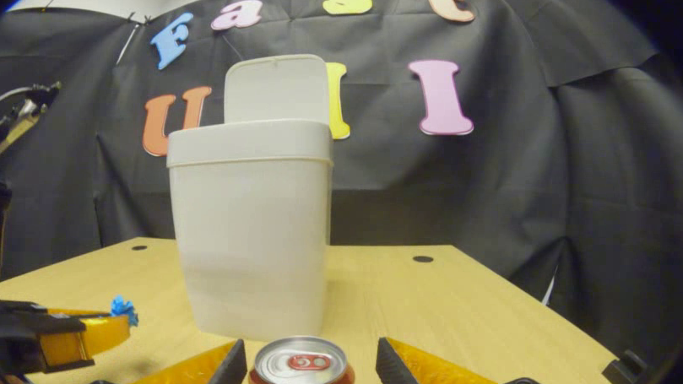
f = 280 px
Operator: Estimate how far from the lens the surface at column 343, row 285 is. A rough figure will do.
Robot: It's 20 inches away.
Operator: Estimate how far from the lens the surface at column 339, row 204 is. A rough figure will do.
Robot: It's 32 inches away.
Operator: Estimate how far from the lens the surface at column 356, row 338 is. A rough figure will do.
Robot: It's 12 inches away.
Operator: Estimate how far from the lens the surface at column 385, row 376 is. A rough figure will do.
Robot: It's 4 inches away.
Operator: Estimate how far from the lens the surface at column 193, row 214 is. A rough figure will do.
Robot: It's 11 inches away.
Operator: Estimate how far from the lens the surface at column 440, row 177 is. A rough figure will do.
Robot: It's 30 inches away.
